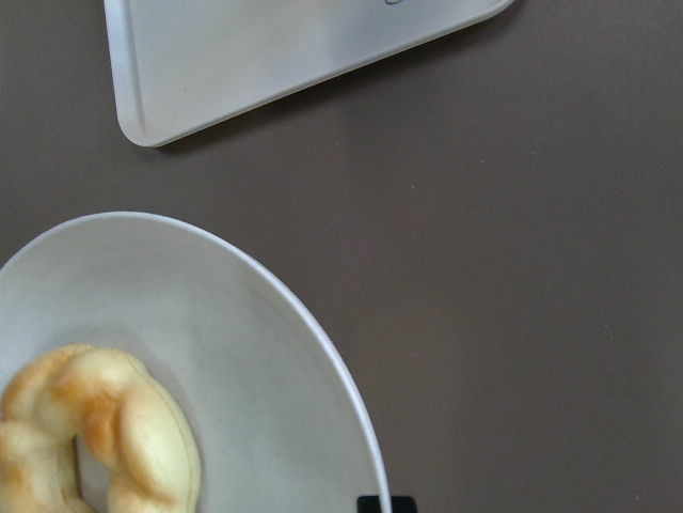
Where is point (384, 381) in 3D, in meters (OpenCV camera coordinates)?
(0.025, 0.076, 0.296)

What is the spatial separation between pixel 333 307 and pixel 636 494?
0.612 ft

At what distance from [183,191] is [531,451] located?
0.284 meters

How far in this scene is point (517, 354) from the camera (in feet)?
0.879

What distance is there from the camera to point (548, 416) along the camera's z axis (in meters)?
0.260

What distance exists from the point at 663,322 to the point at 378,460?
17.7 centimetres

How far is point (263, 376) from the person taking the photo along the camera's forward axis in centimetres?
16.0

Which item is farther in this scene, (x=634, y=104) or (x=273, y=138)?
(x=273, y=138)

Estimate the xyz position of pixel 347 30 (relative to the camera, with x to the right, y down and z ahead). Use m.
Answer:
(0.003, -0.143, 0.315)

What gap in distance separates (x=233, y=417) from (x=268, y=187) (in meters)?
0.199

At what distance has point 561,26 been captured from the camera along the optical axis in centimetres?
26.8

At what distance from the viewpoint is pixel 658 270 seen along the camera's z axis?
24.4cm

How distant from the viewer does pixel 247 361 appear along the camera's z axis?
161 millimetres

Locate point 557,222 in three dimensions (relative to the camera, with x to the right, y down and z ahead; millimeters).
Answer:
(115, -17, 263)

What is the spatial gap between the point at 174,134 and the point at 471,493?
1.004 feet

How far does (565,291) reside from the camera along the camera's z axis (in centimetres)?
26.0

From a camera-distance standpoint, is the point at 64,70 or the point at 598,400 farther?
the point at 64,70

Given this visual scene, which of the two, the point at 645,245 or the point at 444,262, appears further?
the point at 444,262

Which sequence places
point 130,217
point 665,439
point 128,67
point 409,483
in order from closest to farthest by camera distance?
point 130,217
point 665,439
point 409,483
point 128,67

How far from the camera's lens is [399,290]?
29.5 cm

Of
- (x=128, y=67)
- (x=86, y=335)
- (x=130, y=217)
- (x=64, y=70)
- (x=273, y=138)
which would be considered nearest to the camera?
(x=130, y=217)

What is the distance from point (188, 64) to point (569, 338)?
31.6 cm

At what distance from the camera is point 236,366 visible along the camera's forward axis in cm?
16.2
